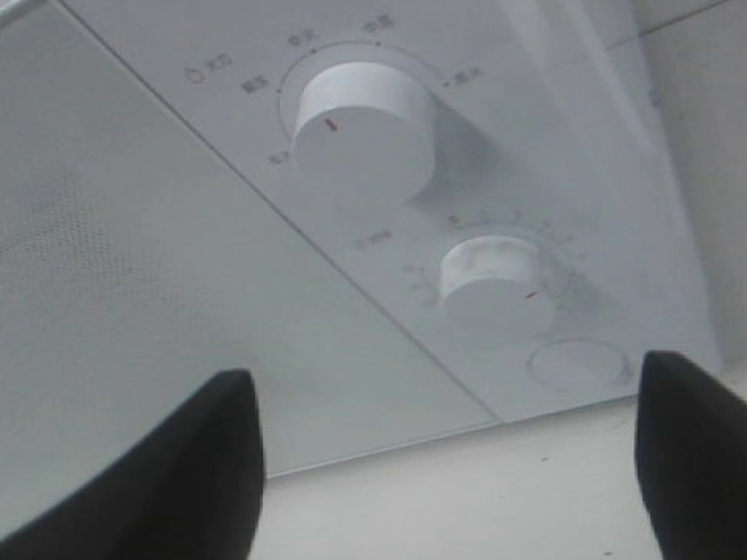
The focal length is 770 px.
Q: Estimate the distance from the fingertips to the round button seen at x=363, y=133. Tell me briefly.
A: 0.08 meters, roughly.
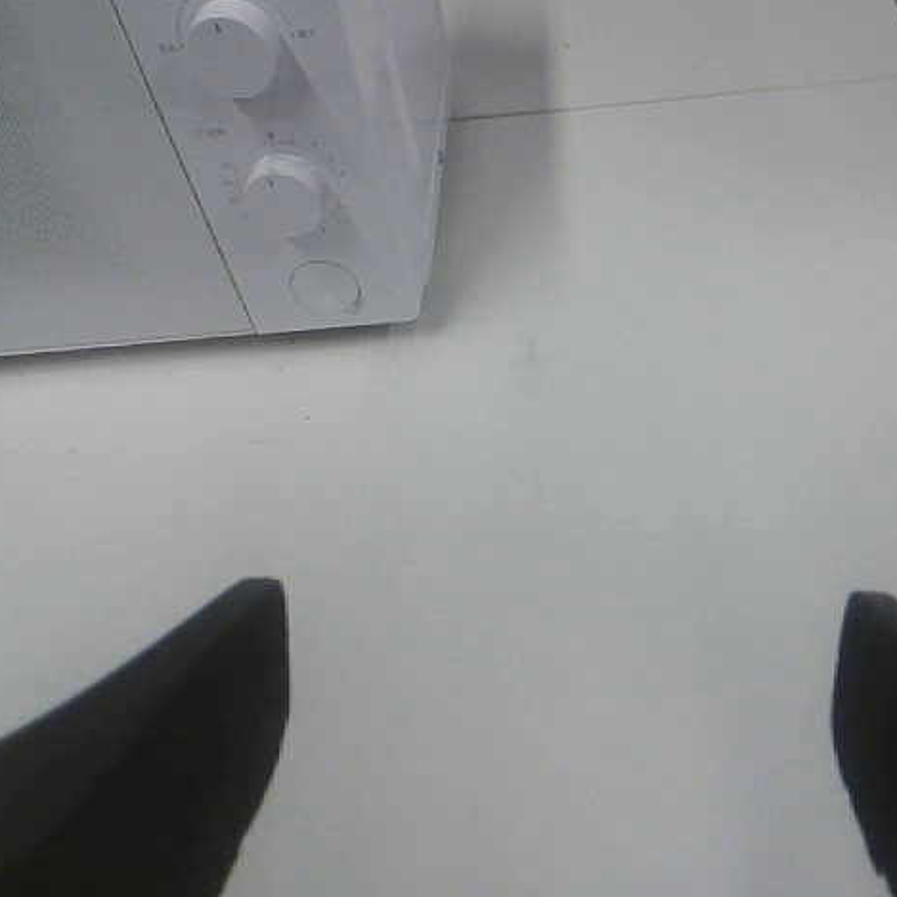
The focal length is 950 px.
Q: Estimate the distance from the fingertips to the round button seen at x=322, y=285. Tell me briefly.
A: 0.41 meters, roughly.
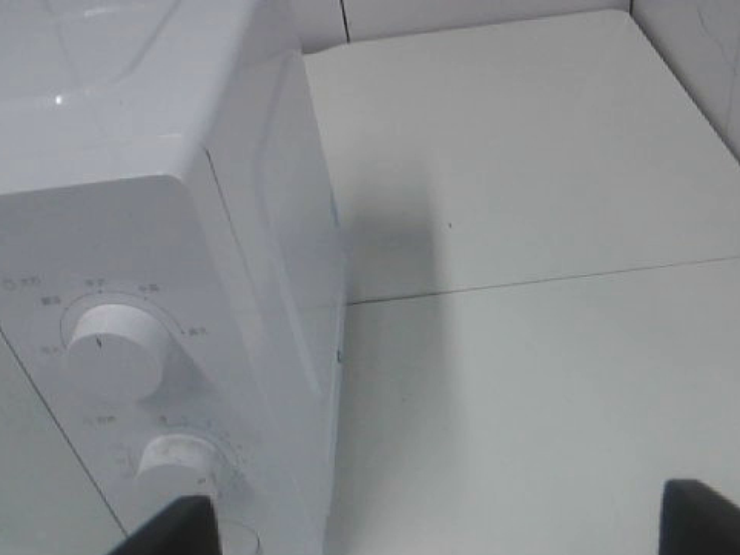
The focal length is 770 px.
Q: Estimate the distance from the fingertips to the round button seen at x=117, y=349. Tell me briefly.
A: 0.20 meters, roughly.
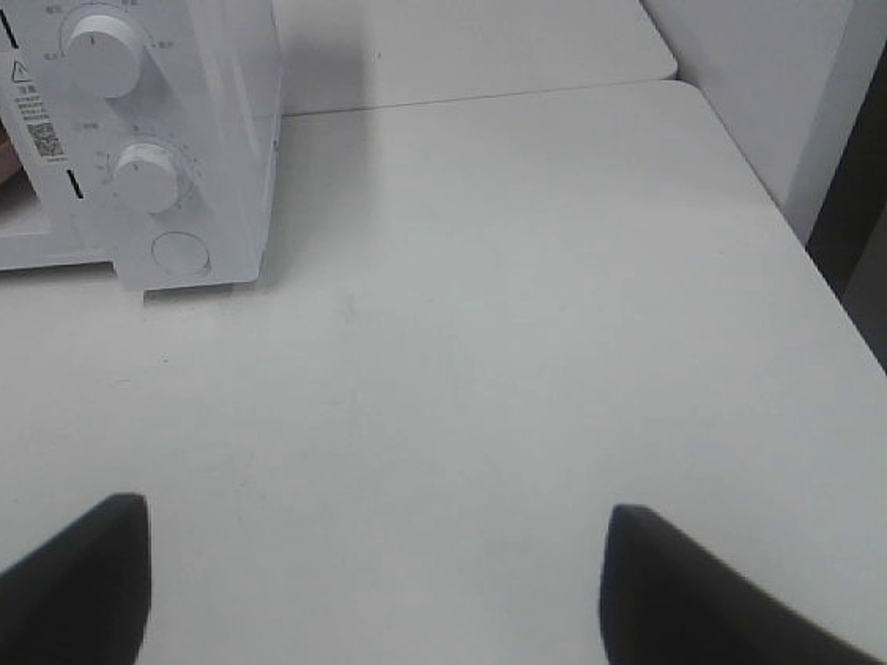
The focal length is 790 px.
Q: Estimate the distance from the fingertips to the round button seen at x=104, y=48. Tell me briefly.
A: 0.35 meters, roughly.
